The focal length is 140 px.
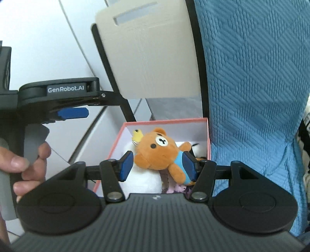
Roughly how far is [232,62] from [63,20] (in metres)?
0.658

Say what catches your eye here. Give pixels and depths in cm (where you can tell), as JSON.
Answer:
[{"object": "yellow tag", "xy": [137, 135]}, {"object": "pink-rimmed box", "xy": [168, 121]}, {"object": "brown teddy bear", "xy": [158, 150]}, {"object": "white plush", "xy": [143, 180]}, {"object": "blue quilted cushion", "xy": [252, 77], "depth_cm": 27.3}]

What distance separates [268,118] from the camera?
332 millimetres

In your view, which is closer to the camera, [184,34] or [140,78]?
[184,34]

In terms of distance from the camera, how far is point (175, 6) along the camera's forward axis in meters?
0.236

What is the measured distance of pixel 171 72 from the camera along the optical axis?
1.134 feet

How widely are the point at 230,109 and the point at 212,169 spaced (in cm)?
30.3

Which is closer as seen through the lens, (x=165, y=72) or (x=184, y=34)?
(x=184, y=34)

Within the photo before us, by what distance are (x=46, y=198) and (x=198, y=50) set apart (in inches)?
13.55

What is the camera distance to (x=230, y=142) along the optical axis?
40.1 centimetres

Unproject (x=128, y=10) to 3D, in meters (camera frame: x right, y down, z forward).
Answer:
(-0.071, -0.272, 0.263)

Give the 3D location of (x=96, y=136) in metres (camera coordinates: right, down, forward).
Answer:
(-0.282, 0.066, 0.620)

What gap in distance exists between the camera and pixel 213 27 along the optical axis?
0.224m

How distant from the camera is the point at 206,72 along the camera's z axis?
0.311m

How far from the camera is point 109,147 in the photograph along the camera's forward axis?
0.689 metres

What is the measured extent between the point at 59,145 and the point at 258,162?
690 mm

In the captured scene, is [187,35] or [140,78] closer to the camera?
[187,35]

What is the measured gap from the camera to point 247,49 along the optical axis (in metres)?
0.234
